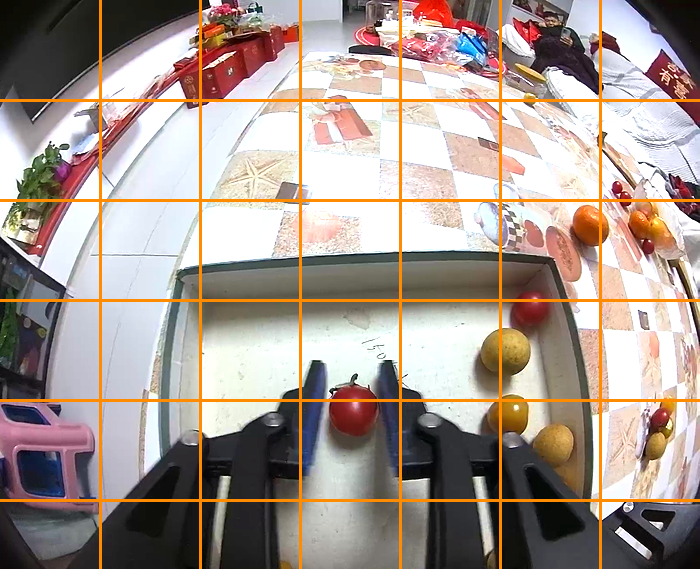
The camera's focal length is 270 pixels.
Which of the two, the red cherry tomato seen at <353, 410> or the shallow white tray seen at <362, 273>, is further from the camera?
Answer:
shallow white tray
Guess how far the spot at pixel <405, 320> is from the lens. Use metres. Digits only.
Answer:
0.141
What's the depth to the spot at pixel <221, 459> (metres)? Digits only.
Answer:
0.063
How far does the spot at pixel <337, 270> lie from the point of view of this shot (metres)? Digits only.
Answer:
0.127
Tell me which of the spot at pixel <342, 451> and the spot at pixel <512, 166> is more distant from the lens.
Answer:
spot at pixel <512, 166>
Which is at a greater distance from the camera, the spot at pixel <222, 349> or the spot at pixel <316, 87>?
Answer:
spot at pixel <316, 87>
